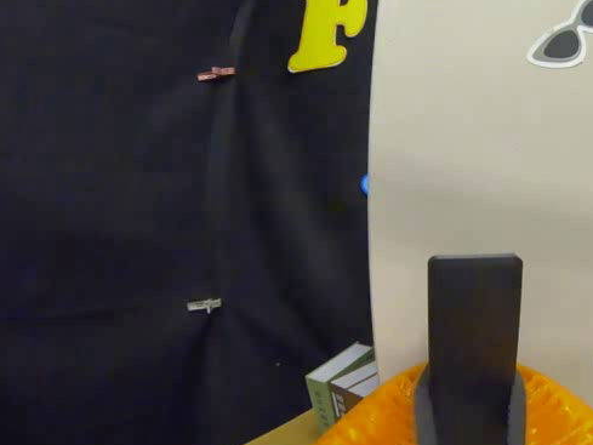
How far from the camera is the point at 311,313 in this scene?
42.02 inches

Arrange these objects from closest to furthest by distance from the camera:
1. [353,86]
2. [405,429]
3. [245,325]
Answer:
[405,429] → [353,86] → [245,325]

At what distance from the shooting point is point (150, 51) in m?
0.913

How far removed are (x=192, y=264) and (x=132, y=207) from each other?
0.888 ft

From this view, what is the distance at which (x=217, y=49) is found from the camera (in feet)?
3.667

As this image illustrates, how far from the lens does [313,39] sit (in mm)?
969

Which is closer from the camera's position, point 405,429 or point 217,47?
point 405,429

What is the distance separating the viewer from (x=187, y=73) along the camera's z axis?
1048 mm

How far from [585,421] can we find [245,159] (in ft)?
3.720

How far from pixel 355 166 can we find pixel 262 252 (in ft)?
1.349

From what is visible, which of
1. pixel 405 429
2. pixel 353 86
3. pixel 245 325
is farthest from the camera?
pixel 245 325

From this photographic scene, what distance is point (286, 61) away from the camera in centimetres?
103.4

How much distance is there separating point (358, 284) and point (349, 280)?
2.5 cm

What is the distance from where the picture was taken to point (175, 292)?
1070 mm

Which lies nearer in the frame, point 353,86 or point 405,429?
point 405,429

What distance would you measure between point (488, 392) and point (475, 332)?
0.026 m

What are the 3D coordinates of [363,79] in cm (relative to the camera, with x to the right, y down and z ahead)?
(13.7, -38.6, 88.4)

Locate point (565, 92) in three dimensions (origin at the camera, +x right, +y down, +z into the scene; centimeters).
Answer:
(9.9, -5.9, 11.9)

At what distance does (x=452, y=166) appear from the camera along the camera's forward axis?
14.1cm

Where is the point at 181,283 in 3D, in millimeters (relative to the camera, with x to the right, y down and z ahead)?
(-340, 190, 1090)

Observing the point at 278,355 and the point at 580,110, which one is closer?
the point at 580,110

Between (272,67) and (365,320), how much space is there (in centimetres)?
82.0

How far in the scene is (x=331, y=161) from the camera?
3.177 feet
